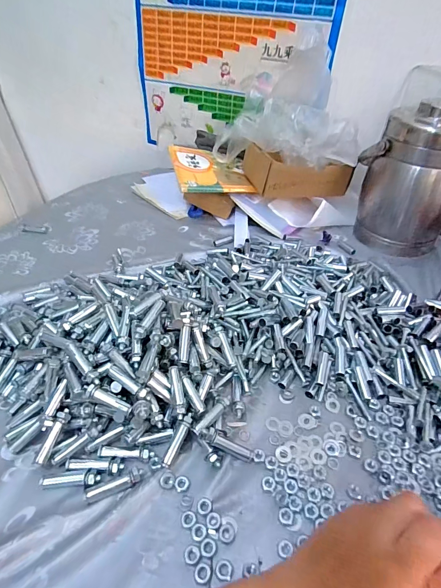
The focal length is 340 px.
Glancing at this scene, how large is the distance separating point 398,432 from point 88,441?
324 millimetres

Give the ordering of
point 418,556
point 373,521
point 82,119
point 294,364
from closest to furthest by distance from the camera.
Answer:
point 418,556, point 373,521, point 294,364, point 82,119

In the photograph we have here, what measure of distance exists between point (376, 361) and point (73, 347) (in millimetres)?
357

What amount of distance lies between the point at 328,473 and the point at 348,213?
52.5 cm

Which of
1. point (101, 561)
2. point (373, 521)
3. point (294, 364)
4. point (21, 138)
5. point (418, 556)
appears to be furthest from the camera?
point (21, 138)

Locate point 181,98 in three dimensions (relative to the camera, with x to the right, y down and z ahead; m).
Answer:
(-0.100, -0.493, 0.861)

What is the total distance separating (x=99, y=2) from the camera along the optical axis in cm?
82.2

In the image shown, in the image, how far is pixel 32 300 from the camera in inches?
19.59

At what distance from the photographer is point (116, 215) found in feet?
2.398

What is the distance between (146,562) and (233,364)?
0.197 meters

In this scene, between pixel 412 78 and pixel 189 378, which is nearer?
pixel 189 378

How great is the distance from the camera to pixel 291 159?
658 millimetres

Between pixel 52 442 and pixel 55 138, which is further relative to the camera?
pixel 55 138

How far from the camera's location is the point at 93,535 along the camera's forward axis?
28.8cm

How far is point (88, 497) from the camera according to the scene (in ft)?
1.014

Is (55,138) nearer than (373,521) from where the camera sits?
No

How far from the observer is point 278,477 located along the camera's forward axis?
0.327m

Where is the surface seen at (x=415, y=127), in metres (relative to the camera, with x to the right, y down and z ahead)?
(0.305, -0.260, 0.532)

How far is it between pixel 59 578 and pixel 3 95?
1334 mm

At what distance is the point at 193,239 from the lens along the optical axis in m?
0.656

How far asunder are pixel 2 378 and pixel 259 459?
0.302 m

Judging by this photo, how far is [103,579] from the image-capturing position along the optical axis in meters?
0.267

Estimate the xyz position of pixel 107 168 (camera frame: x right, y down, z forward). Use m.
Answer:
(-0.359, -0.400, 1.083)
